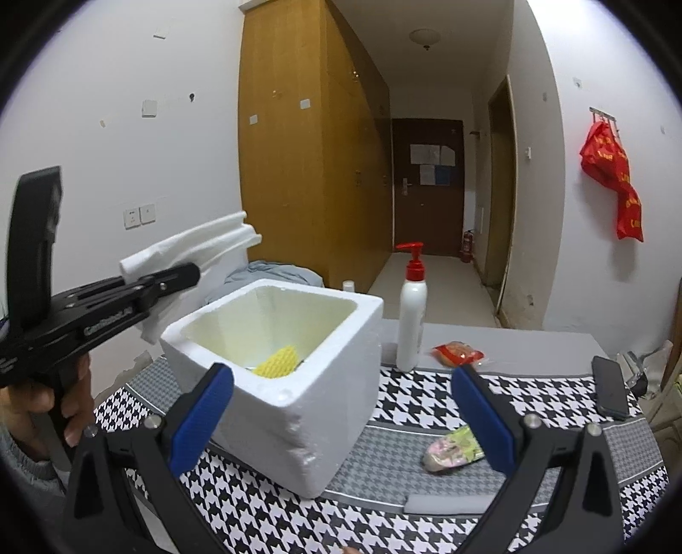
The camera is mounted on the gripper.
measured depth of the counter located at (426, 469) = 0.2 m
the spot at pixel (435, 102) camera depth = 2.8 m
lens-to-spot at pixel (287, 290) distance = 0.3 m
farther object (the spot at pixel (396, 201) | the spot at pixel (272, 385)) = The spot at pixel (396, 201)
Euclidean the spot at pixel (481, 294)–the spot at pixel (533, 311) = 1.2 m
